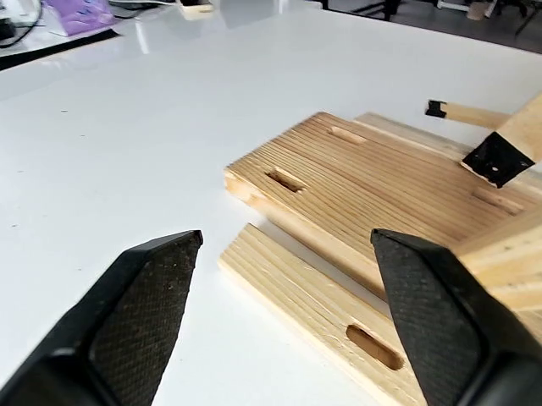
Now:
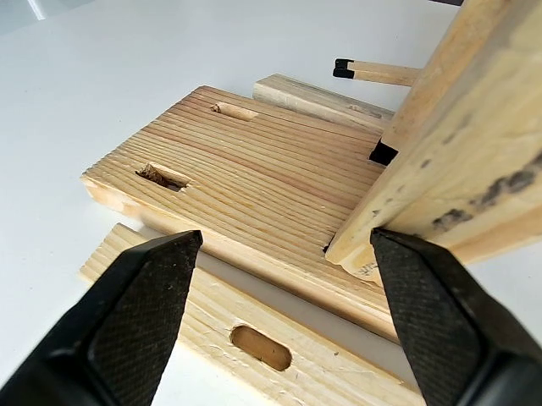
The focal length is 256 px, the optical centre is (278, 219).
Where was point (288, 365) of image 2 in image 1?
[398, 367]
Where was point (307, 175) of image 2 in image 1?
[407, 202]
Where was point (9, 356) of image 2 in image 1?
hidden
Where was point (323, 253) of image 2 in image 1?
hidden
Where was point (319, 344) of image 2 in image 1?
hidden
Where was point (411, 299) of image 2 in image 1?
on the gripper
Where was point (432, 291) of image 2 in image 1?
on the gripper
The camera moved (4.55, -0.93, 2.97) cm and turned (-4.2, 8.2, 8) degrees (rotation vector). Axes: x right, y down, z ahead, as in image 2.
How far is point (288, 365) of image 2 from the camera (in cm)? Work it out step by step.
Match in image 1: (398, 367)
Lens distortion: small
Corrected for the turn = (398, 367) rotated by (4.2, -8.2, -8) degrees = (369, 322)
Parallax in x = 369 - 288 = 81 px
Pixels from centre = 369 - 278 = 91 px
Depth = (focal length * move right - pixels from centre * move ahead) / parallax = (256 * 4.55 - 91 * 2.97) / 81 = (1164.8 - 270.27) / 81 = 894.53 / 81 = 11.0 cm
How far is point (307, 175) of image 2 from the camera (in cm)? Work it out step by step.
Match in image 1: (407, 202)
Lens distortion: small
Corrected for the turn = (407, 202) rotated by (4.2, -8.2, -8) degrees = (360, 170)
Parallax in x = 360 - 307 = 53 px
Pixels from centre = 360 - 278 = 82 px
Depth = (focal length * move right - pixels from centre * move ahead) / parallax = (256 * 4.55 - 82 * 2.97) / 53 = (1164.8 - 243.54) / 53 = 921.26 / 53 = 17.4 cm
